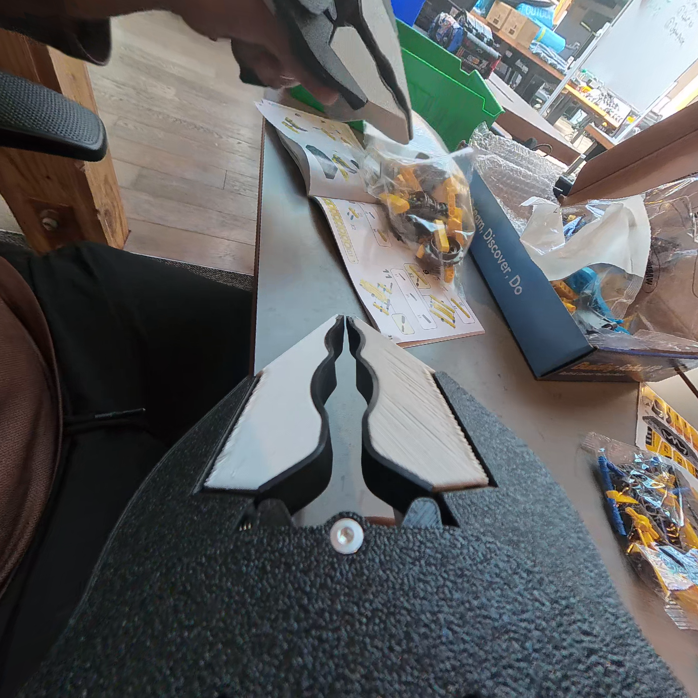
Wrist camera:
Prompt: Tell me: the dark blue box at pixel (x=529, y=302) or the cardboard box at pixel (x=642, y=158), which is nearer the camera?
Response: The dark blue box is in front.

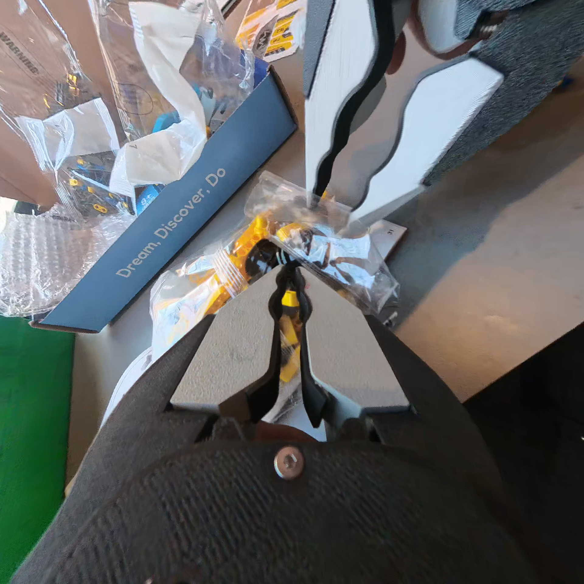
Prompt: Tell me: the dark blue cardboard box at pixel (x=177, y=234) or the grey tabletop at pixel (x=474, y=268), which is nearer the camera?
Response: The grey tabletop is in front.

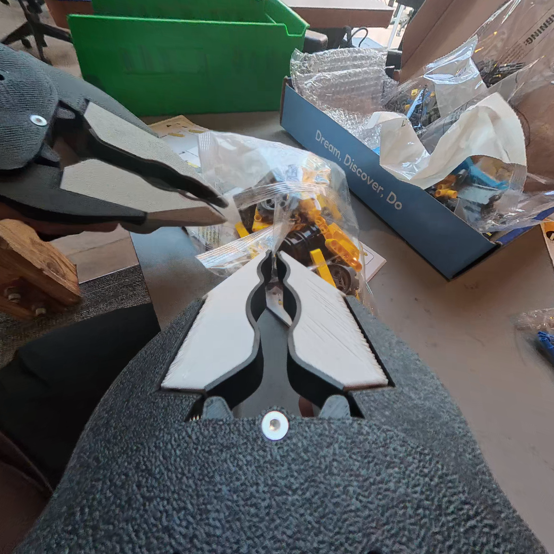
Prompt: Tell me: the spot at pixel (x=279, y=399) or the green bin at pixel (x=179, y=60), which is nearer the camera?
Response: The spot at pixel (x=279, y=399) is in front.

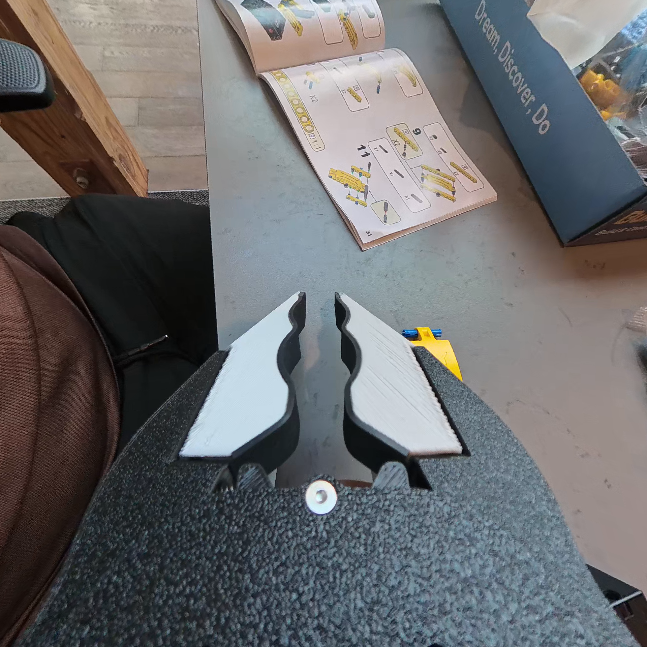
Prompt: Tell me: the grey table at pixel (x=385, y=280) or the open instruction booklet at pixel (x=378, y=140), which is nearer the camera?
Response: The grey table is in front.

